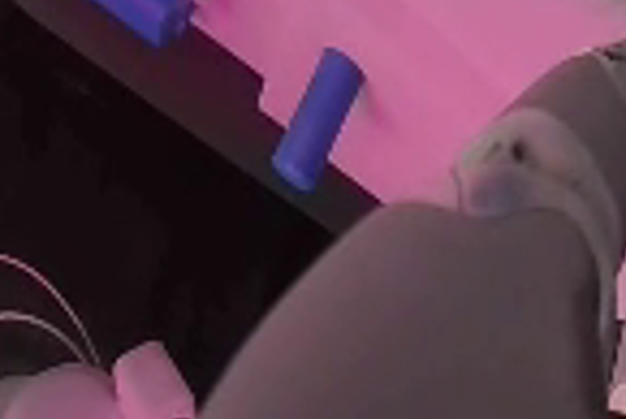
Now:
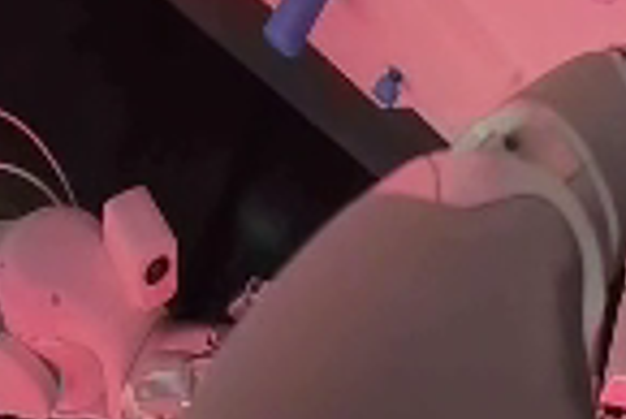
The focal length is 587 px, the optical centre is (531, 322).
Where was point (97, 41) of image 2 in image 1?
[126, 177]
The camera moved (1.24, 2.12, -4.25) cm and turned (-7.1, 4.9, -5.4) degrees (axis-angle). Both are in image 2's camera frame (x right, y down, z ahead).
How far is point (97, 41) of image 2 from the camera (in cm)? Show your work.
Match in image 1: (126, 177)
Lens distortion: too large to triangulate
Estimated depth ≈ 71.4 cm
